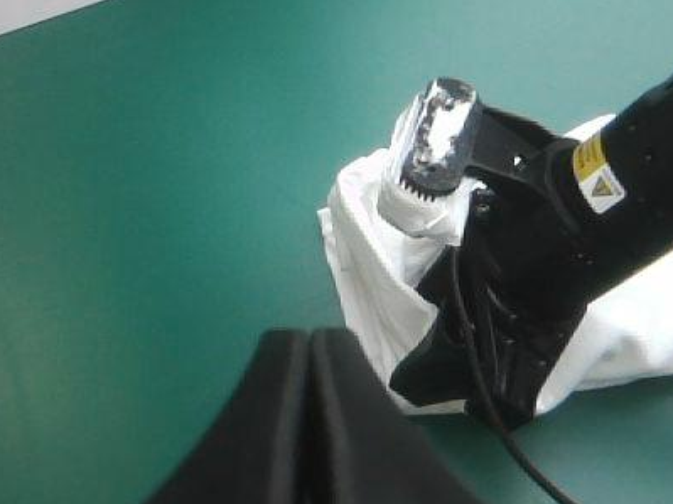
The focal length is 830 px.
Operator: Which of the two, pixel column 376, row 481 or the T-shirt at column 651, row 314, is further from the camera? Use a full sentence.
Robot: Comparing pixel column 376, row 481 with the T-shirt at column 651, row 314, the object at greater depth is the T-shirt at column 651, row 314.
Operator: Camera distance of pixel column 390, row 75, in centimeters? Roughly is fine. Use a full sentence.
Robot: Looking through the camera, pixel column 390, row 75 is about 61 centimeters away.
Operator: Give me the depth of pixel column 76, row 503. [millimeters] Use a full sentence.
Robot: Looking through the camera, pixel column 76, row 503 is about 503 millimeters away.
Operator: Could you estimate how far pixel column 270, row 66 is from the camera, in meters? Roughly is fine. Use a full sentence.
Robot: Pixel column 270, row 66 lies at roughly 0.63 meters from the camera.
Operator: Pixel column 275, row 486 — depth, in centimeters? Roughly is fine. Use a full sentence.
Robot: Looking through the camera, pixel column 275, row 486 is about 8 centimeters away.
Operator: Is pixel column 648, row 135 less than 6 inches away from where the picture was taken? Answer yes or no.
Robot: no
